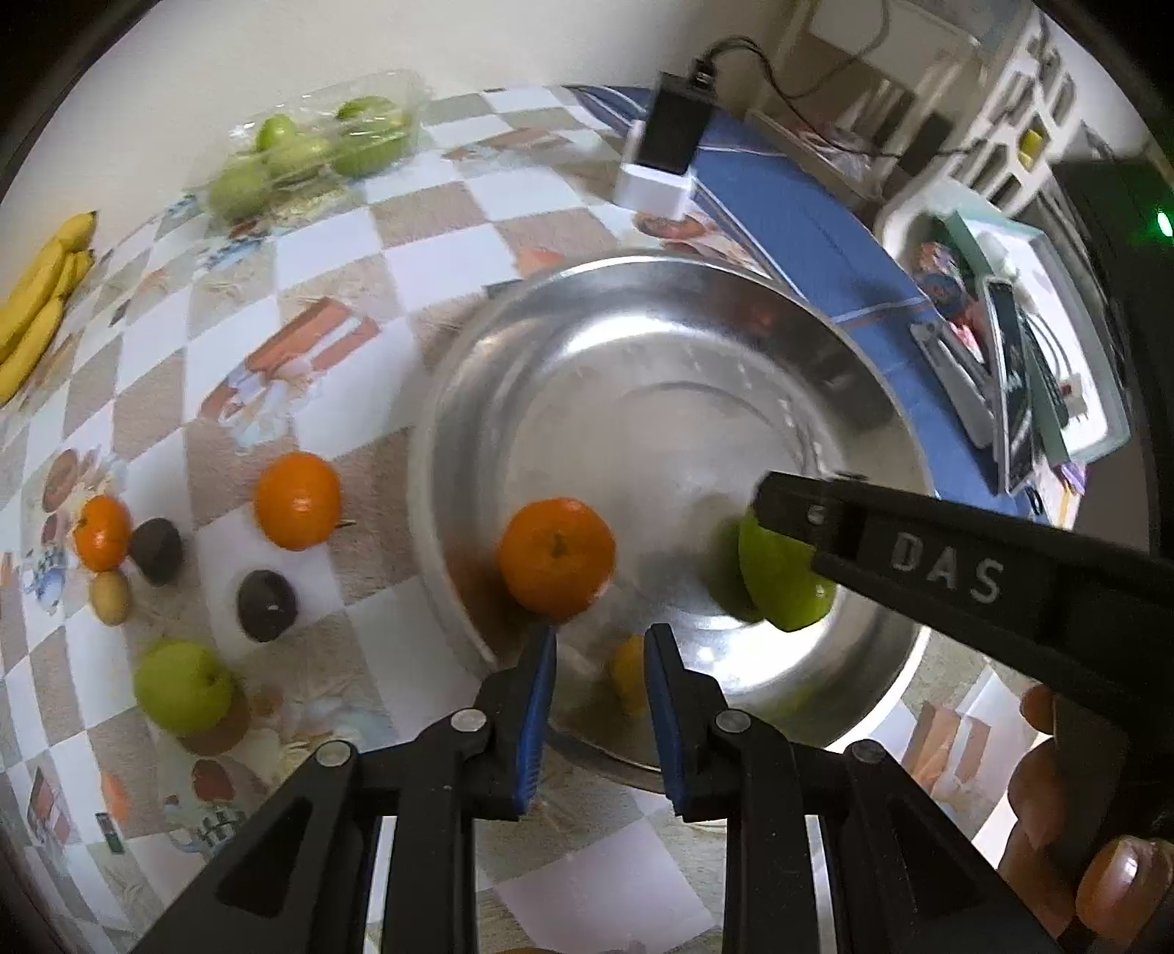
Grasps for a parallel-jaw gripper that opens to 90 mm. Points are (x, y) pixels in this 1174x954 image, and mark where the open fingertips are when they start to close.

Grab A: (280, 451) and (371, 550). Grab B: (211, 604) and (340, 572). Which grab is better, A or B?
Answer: A

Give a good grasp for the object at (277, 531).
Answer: [[271, 573], [353, 453]]

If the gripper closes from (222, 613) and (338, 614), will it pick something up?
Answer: Yes

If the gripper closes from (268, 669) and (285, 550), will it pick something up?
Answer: No

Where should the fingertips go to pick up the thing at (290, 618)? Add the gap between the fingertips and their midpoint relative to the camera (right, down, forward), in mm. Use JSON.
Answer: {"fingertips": [[224, 608], [335, 608]], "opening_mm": 55, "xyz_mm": [-124, 36, 140]}

